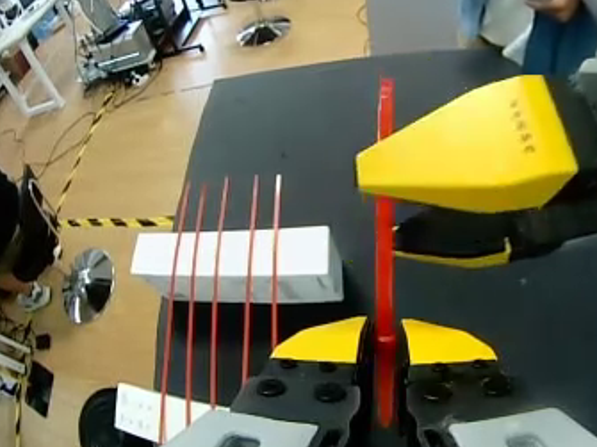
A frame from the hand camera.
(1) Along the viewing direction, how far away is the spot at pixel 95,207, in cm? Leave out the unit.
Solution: 187.6
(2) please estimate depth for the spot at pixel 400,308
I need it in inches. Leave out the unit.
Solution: 19.3
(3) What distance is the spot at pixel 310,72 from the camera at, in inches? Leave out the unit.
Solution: 30.7
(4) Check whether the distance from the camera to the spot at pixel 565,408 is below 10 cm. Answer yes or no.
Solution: no
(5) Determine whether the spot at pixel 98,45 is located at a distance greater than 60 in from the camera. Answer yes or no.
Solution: yes
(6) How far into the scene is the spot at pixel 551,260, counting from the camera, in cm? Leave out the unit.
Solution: 45.4
